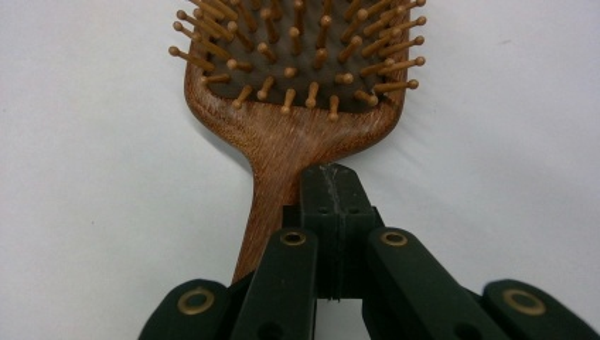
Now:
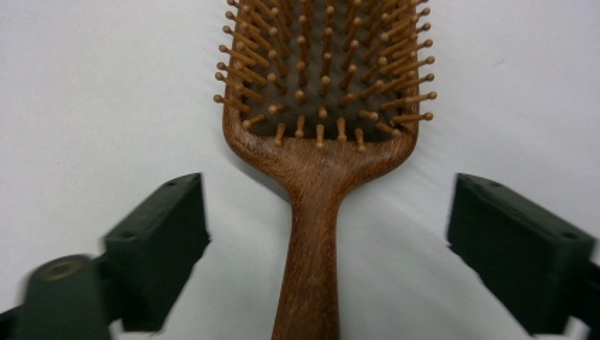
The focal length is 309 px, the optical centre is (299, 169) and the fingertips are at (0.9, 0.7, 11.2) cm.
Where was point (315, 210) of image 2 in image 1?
[278, 184]
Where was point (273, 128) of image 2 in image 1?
[239, 90]
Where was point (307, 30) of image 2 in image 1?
out of view
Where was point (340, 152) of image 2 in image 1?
[312, 121]
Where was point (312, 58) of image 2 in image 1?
[285, 12]
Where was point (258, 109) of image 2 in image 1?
[222, 68]
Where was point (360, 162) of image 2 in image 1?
[334, 134]
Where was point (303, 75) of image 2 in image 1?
[273, 29]
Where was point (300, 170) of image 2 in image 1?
[266, 139]
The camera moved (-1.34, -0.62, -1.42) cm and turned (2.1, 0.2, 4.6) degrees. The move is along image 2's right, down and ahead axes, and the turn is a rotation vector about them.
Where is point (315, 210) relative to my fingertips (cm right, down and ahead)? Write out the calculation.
Match in image 1: (278, 184)
Lens distortion: small
Without the rotation = (278, 184) rotated by (-2.1, -0.2, -4.6) degrees = (279, 197)
Disparity in x = 279 - 315 = -36 px
Pixels from centre = 279 - 299 = -20 px
Depth = (focal length · move right - pixels from centre · move ahead) / disparity = (309 · (-1.34) - (-20) · (-1.42)) / (-36) = (-414.06 - 28.4) / (-36) = -442.46 / (-36) = 12.3 cm
Right of the camera = (x - centre x) · depth / focal length = (315 - 299) · 12.3 / 309 = 0.6 cm
Down from the camera = (y - centre y) · depth / focal length = (210 - 169) · 12.3 / 309 = 1.6 cm
From the fingertips = (right, down, depth) - fingertips = (0.6, 1.6, 12.3) - (0.9, 0.7, 11.2) = (-0.3, 0.9, 1.1) cm
Would closing now pinch that exact spot? maybe
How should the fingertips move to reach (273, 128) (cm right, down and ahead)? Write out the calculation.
Match in image 1: (239, 90)
Lens distortion: small
Without the rotation = (239, 90) rotated by (-2.1, -0.2, -4.6) degrees = (233, 107)
Disparity in x = 233 - 273 = -40 px
Pixels from centre = 233 - 299 = -66 px
Depth = (focal length · move right - pixels from centre · move ahead) / disparity = (309 · (-1.34) - (-66) · (-1.42)) / (-40) = (-414.06 - 93.72) / (-40) = -507.78 / (-40) = 12.7 cm
Right of the camera = (x - centre x) · depth / focal length = (273 - 299) · 12.7 / 309 = -1.1 cm
Down from the camera = (y - centre y) · depth / focal length = (128 - 169) · 12.7 / 309 = -1.7 cm
From the fingertips = (right, down, depth) - fingertips = (-1.1, -1.7, 12.7) - (0.9, 0.7, 11.2) = (-2.0, -2.4, 1.5) cm
Would closing now pinch that exact spot? no
